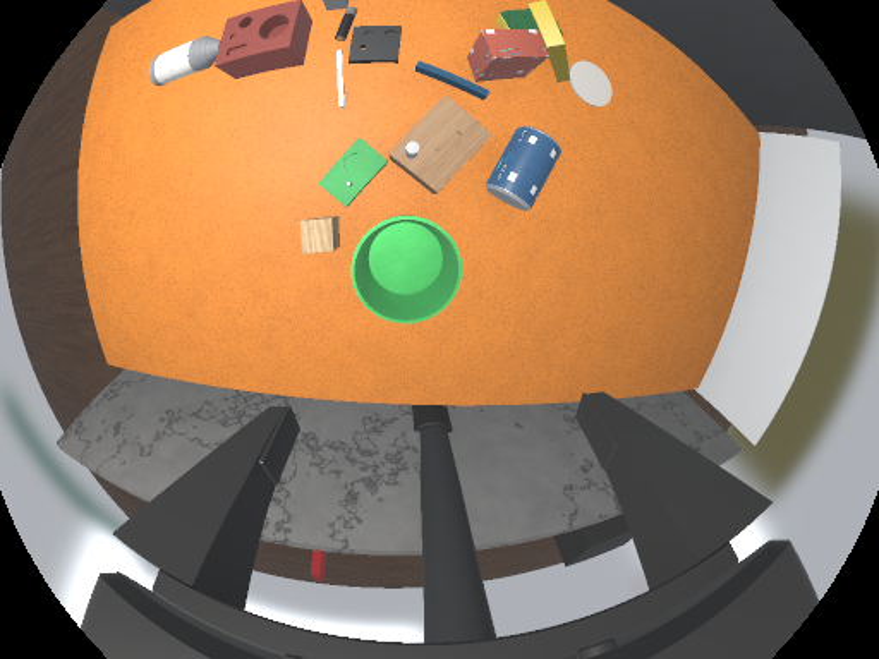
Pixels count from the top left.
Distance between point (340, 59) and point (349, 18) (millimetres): 78
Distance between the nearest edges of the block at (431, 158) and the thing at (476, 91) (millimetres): 43
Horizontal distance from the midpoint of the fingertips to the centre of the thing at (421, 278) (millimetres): 32
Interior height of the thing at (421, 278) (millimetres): 83
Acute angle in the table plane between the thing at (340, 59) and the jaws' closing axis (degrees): 87
